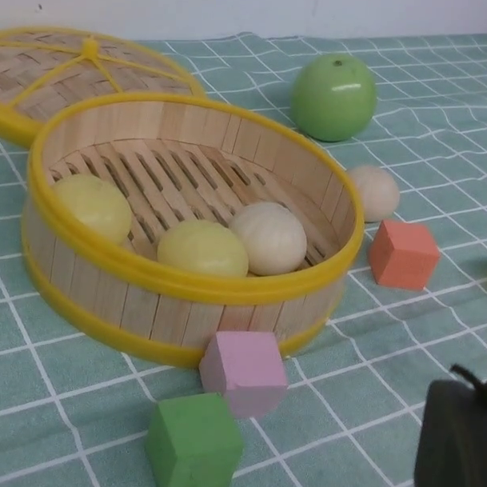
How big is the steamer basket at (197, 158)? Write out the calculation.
Actual span ≈ 20.2 cm
Edges: (23, 211), (357, 252)
Span in the image = √((357 - 23)² + (252 - 211)²) = 337 px
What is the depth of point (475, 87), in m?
0.887
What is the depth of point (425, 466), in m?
0.114
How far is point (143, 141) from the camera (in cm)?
55.2
